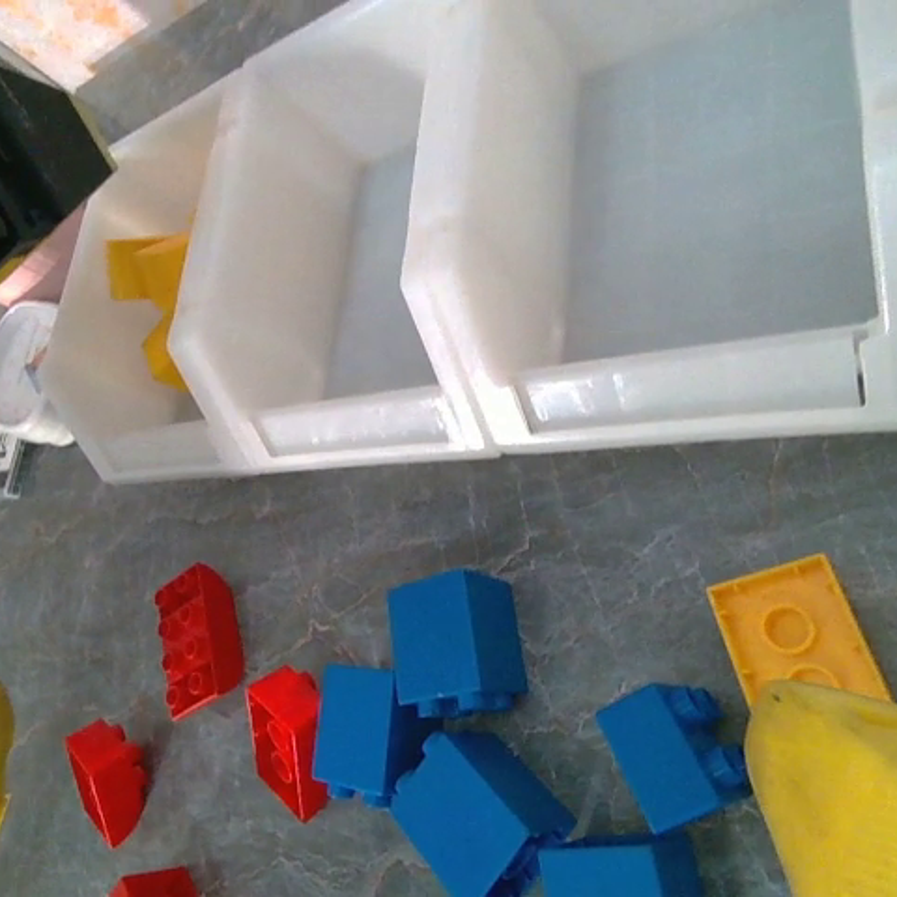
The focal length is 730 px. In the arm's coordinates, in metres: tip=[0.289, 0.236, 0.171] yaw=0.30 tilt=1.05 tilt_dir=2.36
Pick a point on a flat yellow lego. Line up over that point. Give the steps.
Flat yellow lego: at (798, 636)
Spot straight below the gripper: (698, 740)
Offset right in the picture ≈ 0.024 m
Offset up in the picture ≈ 0.025 m
Picture right, in the arm's axes = (cos(yaw), sin(yaw)) = (cos(0.30), sin(0.30)) = (0.955, 0.296)
Picture up, in the arm's axes = (-sin(yaw), cos(yaw)) = (-0.296, 0.955)
Move = offset right · picture right + offset up · picture up = 0.024 · (0.955, 0.296) + 0.025 · (-0.296, 0.955) = (0.016, 0.031) m
Target = tip + move = (0.289, 0.236) + (0.016, 0.031) = (0.305, 0.267) m
Length of the move = √(0.016² + 0.031²) = 0.035 m
Lined up before the move (within 0.02 m)? 0.035 ≥ 0.02, so no
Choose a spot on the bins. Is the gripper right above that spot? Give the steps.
Bins: at (466, 281)
Spot straight below the gripper: (698, 740)
Offset right in the picture ≈ -0.032 m
Offset up in the picture ≈ 0.127 m
Picture right, in the arm's axes = (cos(yaw), sin(yaw)) = (cos(0.30), sin(0.30)) = (0.955, 0.296)
Picture up, in the arm's axes = (-sin(yaw), cos(yaw)) = (-0.296, 0.955)
Move = offset right · picture right + offset up · picture up = -0.032 · (0.955, 0.296) + 0.127 · (-0.296, 0.955) = (-0.068, 0.112) m
Target = tip + move = (0.289, 0.236) + (-0.068, 0.112) = (0.221, 0.348) m
Length of the move = √((-0.068)² + 0.112²) = 0.131 m
Lined up (within 0.02 m)? 0.131 ≥ 0.02, so no
